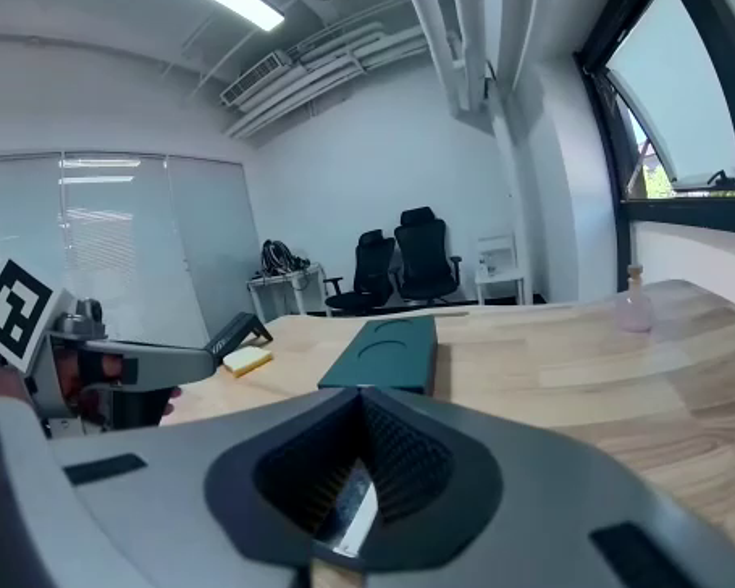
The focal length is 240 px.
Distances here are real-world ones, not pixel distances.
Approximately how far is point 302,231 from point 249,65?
2291 mm

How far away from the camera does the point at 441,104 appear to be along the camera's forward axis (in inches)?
78.93

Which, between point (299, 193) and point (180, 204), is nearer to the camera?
point (180, 204)

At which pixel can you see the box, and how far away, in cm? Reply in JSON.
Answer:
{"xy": [386, 348], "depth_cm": 40.7}

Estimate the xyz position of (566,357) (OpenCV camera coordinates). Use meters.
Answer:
(0.329, 0.113, 0.342)

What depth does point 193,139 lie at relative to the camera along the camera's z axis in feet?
7.230

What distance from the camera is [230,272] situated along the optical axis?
277.0cm

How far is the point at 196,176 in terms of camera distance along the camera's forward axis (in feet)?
7.620

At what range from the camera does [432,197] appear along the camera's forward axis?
2337 millimetres

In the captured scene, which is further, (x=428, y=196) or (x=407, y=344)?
(x=428, y=196)

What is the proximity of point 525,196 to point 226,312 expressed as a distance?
3413mm

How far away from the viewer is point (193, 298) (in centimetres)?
235.5

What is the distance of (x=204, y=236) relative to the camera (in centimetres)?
246.2

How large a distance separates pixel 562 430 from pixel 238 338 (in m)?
0.747

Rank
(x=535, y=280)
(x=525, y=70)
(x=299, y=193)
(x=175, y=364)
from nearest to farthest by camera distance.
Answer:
1. (x=175, y=364)
2. (x=525, y=70)
3. (x=535, y=280)
4. (x=299, y=193)

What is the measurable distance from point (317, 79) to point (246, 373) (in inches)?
113.75

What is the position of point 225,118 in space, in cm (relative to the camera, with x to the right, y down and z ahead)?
(-194.0, -234.1, 253.6)

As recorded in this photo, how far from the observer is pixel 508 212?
2.108m
